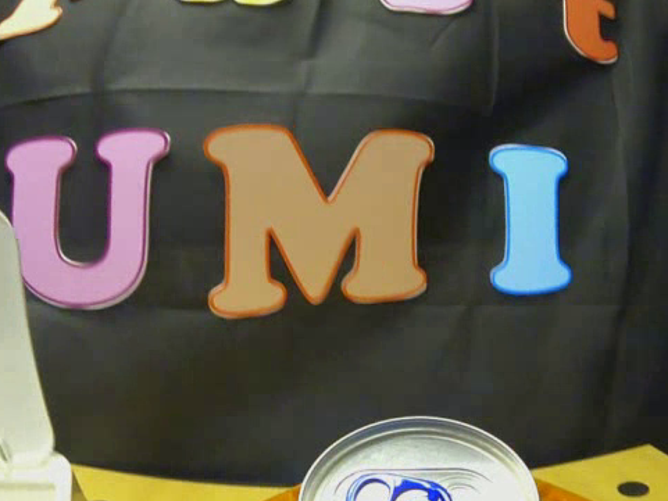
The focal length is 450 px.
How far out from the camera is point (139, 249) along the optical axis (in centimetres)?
61.0

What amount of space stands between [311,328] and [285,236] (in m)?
0.158

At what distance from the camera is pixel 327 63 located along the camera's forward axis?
2.123 ft

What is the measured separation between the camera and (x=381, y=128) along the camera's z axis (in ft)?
2.114

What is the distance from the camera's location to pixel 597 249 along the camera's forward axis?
63.5cm

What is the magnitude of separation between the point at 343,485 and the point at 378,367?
583mm

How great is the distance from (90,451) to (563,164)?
988mm

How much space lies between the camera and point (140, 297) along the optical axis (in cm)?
61.8

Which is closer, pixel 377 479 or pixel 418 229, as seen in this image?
pixel 377 479

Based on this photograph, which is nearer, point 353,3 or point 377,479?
point 377,479

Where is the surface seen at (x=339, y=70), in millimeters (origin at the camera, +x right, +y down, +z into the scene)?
(-3, -324, 646)

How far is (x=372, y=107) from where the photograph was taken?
64.4 centimetres

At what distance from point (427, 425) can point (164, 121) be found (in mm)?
641

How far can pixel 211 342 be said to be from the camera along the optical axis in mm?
630

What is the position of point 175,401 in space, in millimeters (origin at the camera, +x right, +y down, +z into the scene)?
(-261, 261, 628)

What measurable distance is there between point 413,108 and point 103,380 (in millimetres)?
691

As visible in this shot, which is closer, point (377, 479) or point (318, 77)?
point (377, 479)

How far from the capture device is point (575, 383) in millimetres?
643

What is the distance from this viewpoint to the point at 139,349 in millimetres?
619

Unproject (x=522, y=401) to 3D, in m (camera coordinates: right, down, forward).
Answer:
(0.313, 0.295, 0.655)

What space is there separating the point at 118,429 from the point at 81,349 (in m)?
0.162
